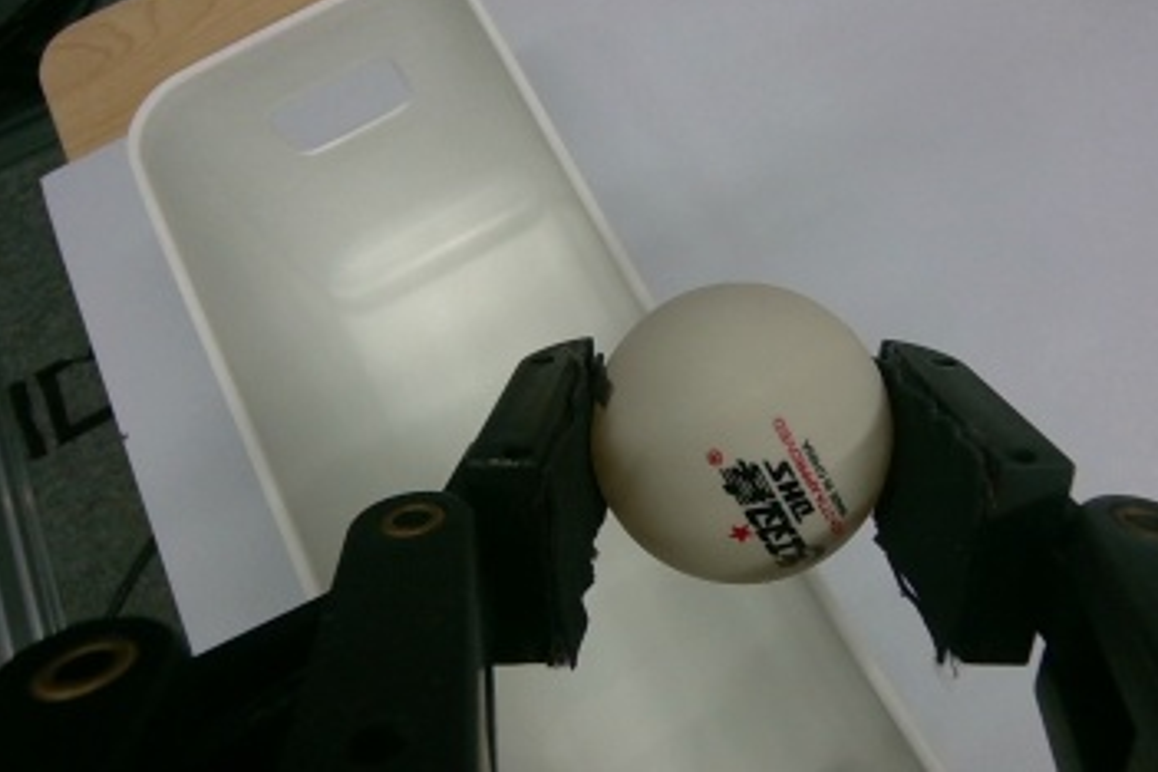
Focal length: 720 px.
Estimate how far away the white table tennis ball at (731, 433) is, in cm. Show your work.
Physical size ≈ 3.8 cm
Edge pixels: (595, 433), (889, 433)
Size in the image = 889 - 595 = 294 px
Depth = focal length × physical size / size in the image = 720 × 3.8 / 294 = 9.3 cm
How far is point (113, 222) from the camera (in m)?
0.29
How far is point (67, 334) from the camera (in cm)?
110.0
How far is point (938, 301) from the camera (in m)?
0.25
